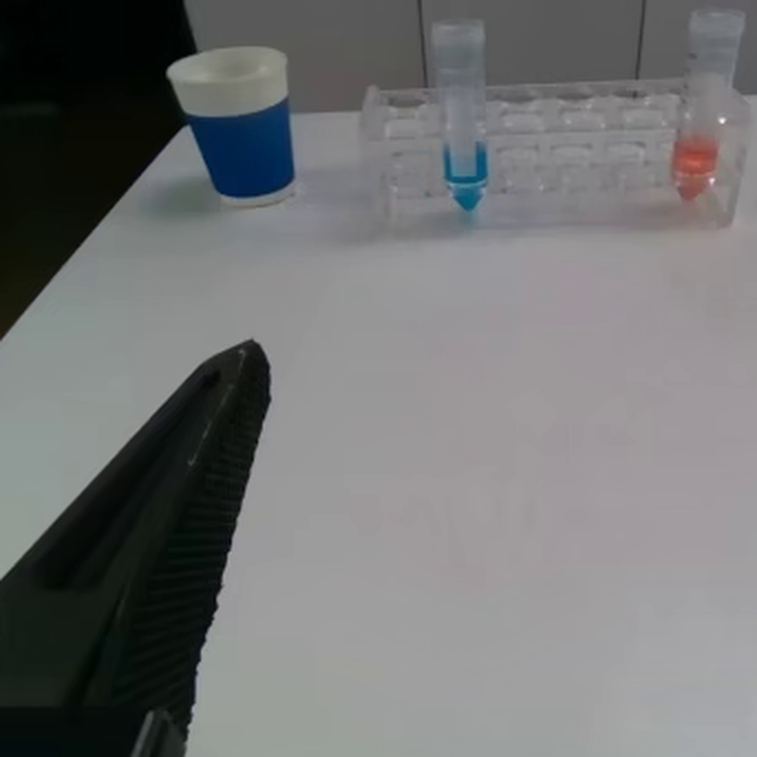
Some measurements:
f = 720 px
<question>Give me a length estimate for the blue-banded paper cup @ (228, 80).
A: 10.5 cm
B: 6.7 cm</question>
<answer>A</answer>
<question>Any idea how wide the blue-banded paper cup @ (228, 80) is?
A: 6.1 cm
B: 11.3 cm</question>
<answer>A</answer>
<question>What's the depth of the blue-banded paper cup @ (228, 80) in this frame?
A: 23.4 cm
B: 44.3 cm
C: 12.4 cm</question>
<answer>B</answer>
